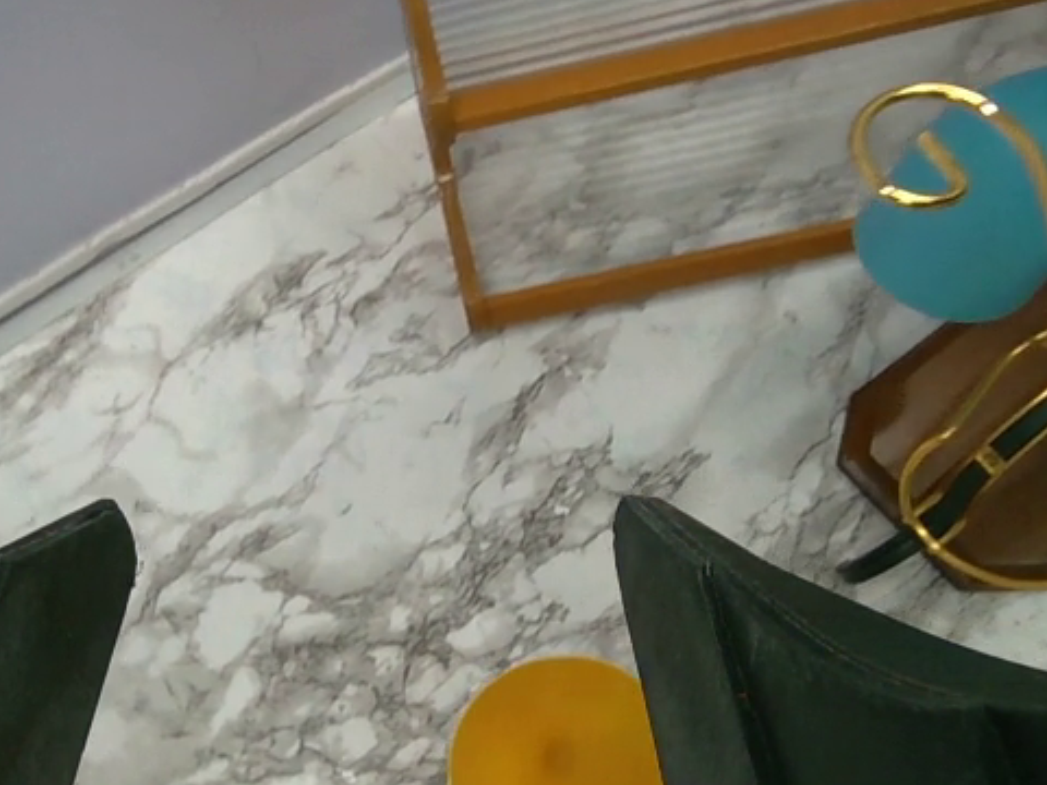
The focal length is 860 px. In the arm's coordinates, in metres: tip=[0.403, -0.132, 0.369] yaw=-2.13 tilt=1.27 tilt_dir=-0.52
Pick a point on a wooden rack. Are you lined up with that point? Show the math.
Wooden rack: pixel (452, 110)
Where the gripper would land if it went straight down: (482, 687)
Gap right in the image ≈ 0.006 m (measured in the arm's xy plane; from this camera angle, the point appears left of the landing spot)
Gap up in the image ≈ 0.249 m
Image right, in the arm's axes = (cos(yaw), sin(yaw)) = (cos(-2.13), sin(-2.13)) = (-0.531, -0.848)
Image up, in the arm's axes = (-sin(yaw), cos(yaw)) = (0.848, -0.531)
Move = gap right · image right + gap up · image up = 0.006 · (-0.531, -0.848) + 0.249 · (0.848, -0.531) = (0.208, -0.137) m
Goal = tip + move = (0.403, -0.132) + (0.208, -0.137) = (0.611, -0.269) m
Length of the move = √(0.208² + (-0.137)²) = 0.249 m
Lined up (within 0.02 m)? 0.249 ≥ 0.02, so no
